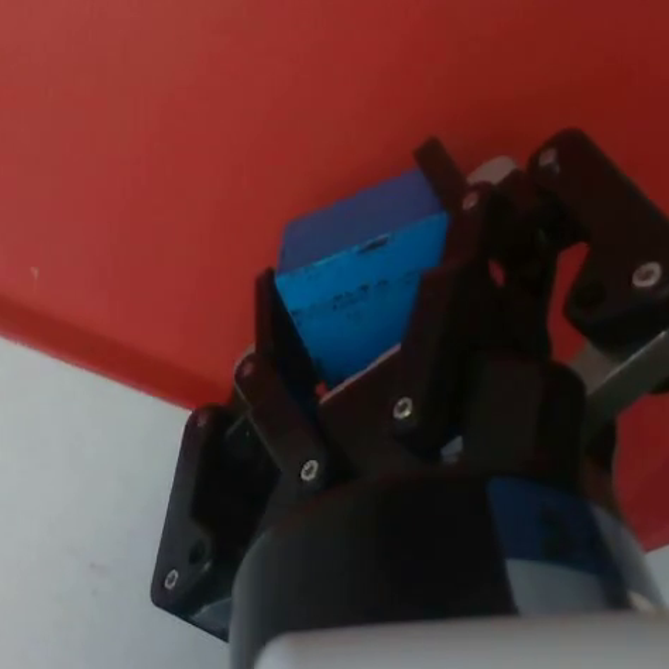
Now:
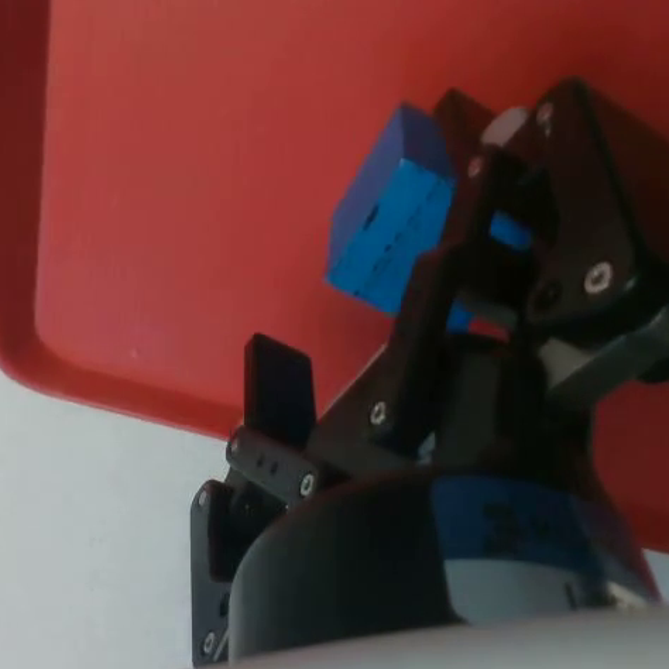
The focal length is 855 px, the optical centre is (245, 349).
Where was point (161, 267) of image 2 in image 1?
[84, 175]
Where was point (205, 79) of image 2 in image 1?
out of view
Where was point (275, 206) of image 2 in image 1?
[222, 124]
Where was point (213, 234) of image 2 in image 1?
[149, 146]
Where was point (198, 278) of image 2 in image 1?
[122, 194]
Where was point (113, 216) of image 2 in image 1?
[40, 107]
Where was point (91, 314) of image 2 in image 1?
out of view
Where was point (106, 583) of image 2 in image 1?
out of view
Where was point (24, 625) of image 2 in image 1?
out of view
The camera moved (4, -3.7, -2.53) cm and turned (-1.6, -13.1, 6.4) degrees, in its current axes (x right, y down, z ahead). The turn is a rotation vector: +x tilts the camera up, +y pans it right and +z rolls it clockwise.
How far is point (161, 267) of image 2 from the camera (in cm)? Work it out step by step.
In image 1: (84, 175)
Lens distortion: small
Without the rotation = (84, 175) rotated by (1.6, 13.1, -6.4) degrees = (261, 161)
Parallax in y = 161 - 267 = -106 px
Pixels from centre = 161 - 349 = -188 px
Depth = (focal length * move down - pixels from centre * move ahead) / parallax = (855 * (-3.7) - (-188) * (-2.53)) / (-106) = (-3163.5 - 475.64) / (-106) = -3639.14 / (-106) = 34.3 cm
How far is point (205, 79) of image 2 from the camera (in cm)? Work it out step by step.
In image 1: out of view, so can't triangulate
Estimated depth ≈ 29.8 cm
